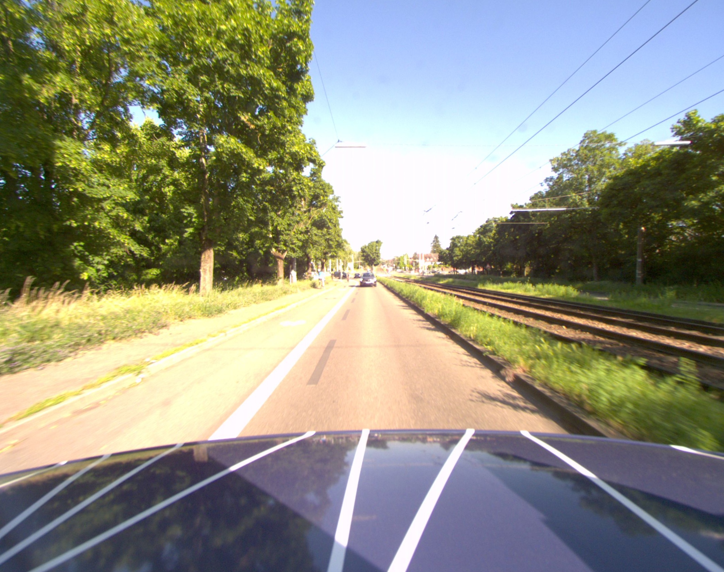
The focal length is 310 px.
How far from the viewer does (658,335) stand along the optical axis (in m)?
7.76

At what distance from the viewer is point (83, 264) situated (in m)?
11.6

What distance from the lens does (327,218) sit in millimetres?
23507

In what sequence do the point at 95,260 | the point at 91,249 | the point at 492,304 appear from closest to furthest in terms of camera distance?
the point at 95,260 < the point at 91,249 < the point at 492,304

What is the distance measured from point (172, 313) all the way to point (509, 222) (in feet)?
150

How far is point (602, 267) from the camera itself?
3391 centimetres

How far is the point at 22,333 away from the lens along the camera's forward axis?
17.4 feet

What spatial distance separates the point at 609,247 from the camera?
97.8 ft

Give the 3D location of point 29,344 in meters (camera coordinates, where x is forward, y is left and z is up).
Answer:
(5.57, 5.86, -1.02)

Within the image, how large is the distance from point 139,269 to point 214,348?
1682 centimetres

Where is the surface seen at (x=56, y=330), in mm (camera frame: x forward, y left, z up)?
(6067, 5888, -846)

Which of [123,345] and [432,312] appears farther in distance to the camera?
[432,312]

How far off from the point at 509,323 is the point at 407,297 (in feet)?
26.0

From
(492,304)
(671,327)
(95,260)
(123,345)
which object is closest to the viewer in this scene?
(123,345)

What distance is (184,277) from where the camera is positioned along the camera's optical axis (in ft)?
73.6

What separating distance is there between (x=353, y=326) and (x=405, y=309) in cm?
458

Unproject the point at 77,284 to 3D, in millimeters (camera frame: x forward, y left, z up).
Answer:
(10332, 9389, 64)

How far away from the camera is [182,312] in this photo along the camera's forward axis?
9147mm

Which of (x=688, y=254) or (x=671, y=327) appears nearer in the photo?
(x=671, y=327)

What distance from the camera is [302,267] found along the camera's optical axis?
4732 centimetres

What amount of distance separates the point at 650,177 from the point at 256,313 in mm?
25468

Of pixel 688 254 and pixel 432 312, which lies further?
pixel 688 254

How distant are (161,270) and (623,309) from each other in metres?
24.7
